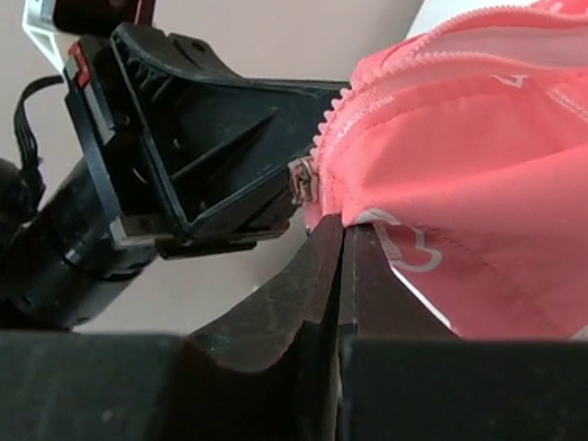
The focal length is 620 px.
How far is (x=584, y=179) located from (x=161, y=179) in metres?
0.152

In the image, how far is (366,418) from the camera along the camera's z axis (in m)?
0.032

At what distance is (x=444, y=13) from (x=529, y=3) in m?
0.146

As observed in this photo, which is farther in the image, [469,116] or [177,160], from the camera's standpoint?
[177,160]

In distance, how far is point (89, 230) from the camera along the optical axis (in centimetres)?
27.7

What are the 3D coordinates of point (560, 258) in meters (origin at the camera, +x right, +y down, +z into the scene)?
(0.069, 0.010, 0.153)

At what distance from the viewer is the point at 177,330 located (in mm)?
821

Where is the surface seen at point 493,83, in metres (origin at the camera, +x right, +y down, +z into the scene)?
(0.062, -0.042, 0.182)

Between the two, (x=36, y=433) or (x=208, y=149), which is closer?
(x=36, y=433)

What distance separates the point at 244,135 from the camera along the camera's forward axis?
0.227 metres

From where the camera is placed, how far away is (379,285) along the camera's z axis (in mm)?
101

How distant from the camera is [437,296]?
152 mm

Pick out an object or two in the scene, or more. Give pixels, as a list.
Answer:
- small metal zipper slider (301,177)

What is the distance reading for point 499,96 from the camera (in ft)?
0.591

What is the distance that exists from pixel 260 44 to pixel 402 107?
619 mm

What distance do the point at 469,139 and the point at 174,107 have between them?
5.10 inches

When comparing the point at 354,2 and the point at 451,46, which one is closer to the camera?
the point at 451,46

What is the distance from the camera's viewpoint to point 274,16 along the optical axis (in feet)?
2.469
